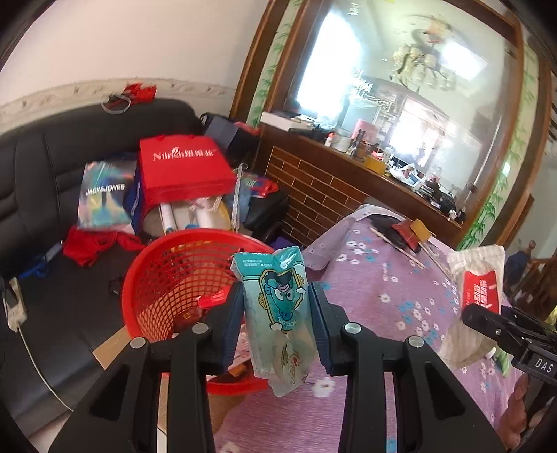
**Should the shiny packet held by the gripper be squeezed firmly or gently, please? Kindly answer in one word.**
Gently

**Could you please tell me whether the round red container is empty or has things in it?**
The round red container has things in it.

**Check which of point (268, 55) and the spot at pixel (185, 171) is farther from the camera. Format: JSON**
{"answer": "point (268, 55)"}

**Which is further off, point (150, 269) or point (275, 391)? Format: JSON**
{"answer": "point (150, 269)"}

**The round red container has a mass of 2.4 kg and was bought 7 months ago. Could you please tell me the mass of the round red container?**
The round red container has a mass of 2.4 kg.

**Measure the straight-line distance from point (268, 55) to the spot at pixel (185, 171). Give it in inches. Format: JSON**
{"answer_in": 39.8}

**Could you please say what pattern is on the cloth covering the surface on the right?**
A floral pattern

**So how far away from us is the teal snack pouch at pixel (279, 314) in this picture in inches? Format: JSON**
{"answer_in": 4.2}

